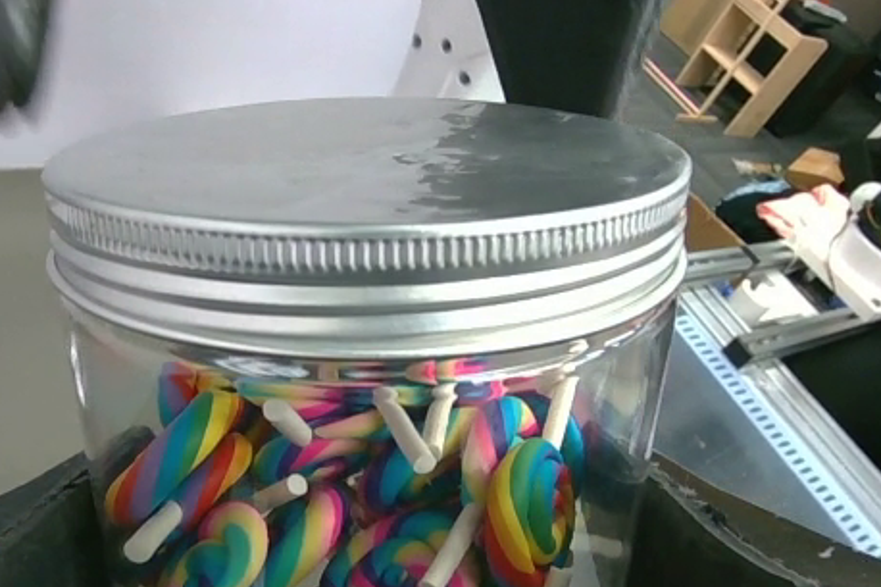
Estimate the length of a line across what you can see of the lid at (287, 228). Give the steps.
Actual size ≈ 6.6 cm
Endpoints: (52, 228), (681, 228)
Size in pixels = 681 − 52 = 629 px
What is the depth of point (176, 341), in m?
0.07
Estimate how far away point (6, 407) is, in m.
0.51
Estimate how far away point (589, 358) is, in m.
0.08
